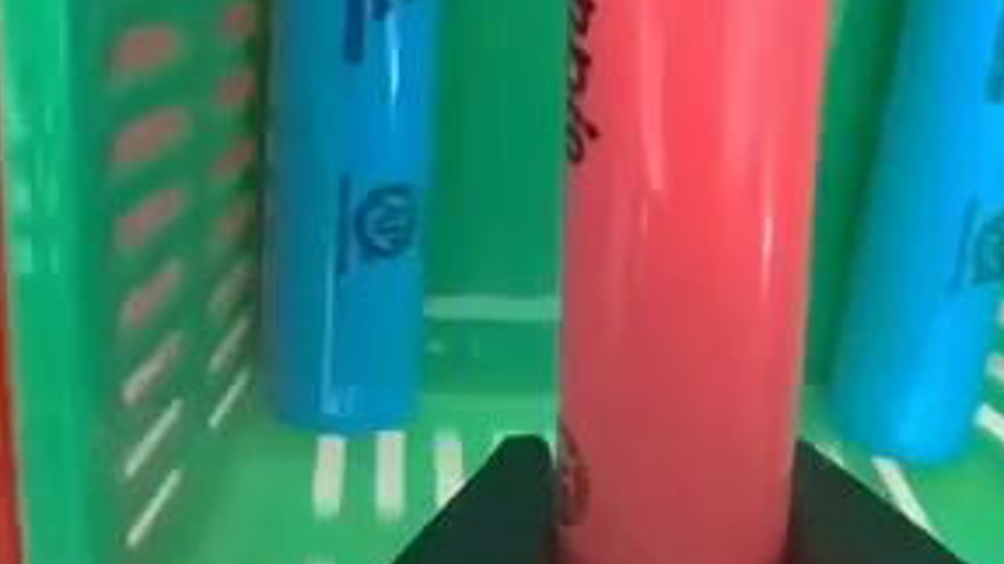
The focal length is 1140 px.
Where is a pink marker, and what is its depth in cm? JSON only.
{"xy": [666, 183], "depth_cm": 7.9}
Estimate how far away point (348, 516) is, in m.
0.13
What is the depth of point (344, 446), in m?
0.13
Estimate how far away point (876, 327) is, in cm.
13.8
